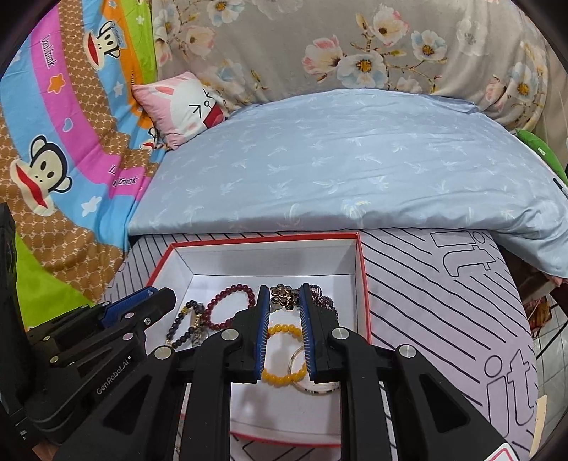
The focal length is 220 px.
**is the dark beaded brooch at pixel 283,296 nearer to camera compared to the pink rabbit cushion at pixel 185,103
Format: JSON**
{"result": true}

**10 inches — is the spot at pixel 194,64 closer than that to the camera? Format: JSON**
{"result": false}

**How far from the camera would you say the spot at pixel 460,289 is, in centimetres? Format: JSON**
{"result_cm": 18.9}

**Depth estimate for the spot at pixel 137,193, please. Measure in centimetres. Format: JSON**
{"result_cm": 45.4}

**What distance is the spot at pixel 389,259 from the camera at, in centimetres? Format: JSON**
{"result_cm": 24.5}

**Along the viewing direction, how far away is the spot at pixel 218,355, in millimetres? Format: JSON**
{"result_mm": 61}

